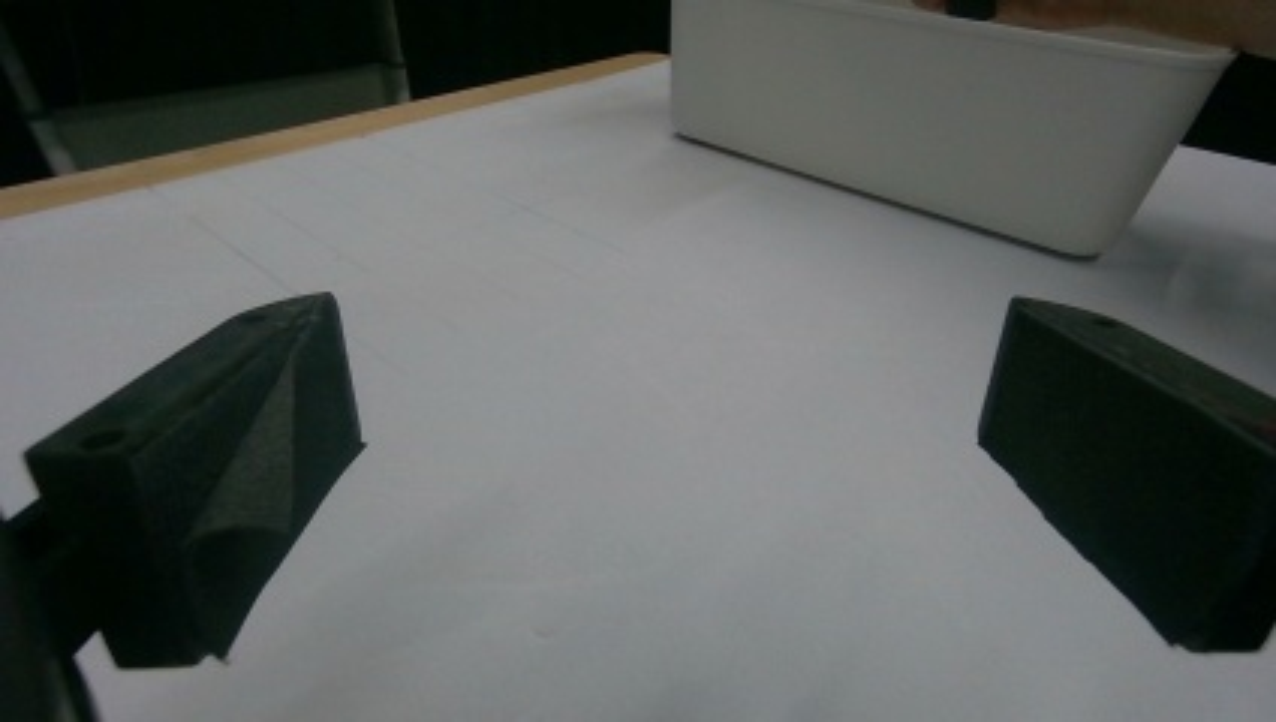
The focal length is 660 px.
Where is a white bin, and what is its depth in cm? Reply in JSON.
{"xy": [934, 136], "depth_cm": 32.5}
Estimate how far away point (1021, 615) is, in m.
0.164
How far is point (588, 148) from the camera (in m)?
0.417
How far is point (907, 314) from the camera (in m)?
0.276
